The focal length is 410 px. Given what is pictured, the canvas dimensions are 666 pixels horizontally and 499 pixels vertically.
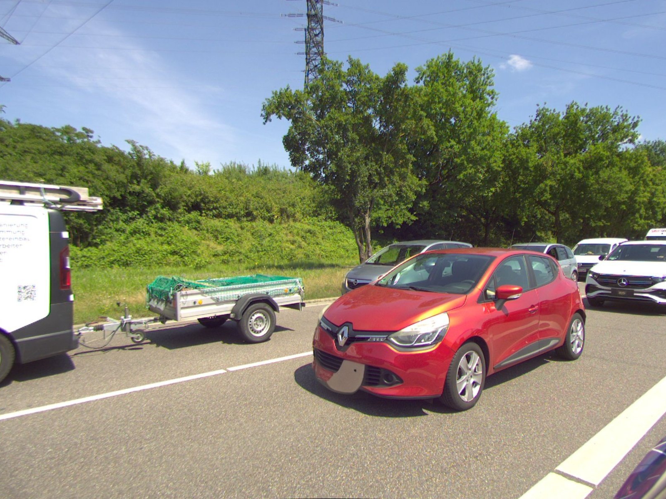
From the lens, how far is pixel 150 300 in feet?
21.1

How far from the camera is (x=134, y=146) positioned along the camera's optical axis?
18.7 meters

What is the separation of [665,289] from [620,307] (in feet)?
3.38

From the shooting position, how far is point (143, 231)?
726 inches

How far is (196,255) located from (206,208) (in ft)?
18.8

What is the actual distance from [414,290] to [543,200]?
1161 inches

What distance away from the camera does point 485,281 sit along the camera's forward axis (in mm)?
4177

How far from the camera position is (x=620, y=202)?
108 ft

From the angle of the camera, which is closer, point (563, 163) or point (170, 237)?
point (170, 237)

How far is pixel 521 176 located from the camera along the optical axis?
27575 millimetres

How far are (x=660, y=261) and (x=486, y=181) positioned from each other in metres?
22.2

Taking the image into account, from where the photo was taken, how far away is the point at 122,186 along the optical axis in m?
17.9

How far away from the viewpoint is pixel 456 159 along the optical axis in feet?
86.0

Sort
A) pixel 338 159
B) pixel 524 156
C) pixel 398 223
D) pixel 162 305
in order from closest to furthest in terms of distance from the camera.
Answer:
pixel 162 305 < pixel 338 159 < pixel 524 156 < pixel 398 223

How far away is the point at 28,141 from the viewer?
15541 mm

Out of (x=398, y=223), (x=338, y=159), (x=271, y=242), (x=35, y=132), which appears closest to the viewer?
(x=338, y=159)

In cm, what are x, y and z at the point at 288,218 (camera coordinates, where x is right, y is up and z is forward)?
(-292, 193, 2696)

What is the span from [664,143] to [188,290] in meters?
58.3

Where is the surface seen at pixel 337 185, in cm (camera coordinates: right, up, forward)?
(16, 214, 1437)

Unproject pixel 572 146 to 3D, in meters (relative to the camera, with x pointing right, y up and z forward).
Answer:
(15.41, 6.41, 26.55)

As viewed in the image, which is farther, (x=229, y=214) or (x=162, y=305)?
(x=229, y=214)

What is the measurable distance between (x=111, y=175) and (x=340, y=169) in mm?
9288
